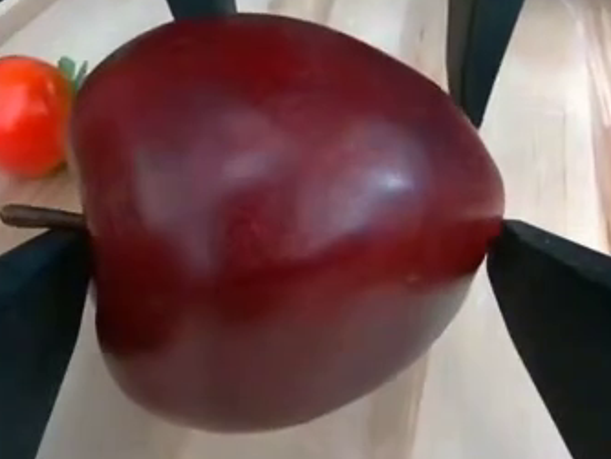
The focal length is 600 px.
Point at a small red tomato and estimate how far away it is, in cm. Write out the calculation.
Position in the image: (17, 116)
Opposite edges: (4, 173), (31, 57)
Apparent span = sqrt((31 - 4)^2 + (173 - 57)^2) = 119 px
Actual span: about 3.2 cm
Depth = focal length * actual span / apparent span = 600 * 3.2 / 119 = 16.1 cm
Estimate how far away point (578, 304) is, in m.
0.08
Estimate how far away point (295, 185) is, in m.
0.08
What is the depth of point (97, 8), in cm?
24.5
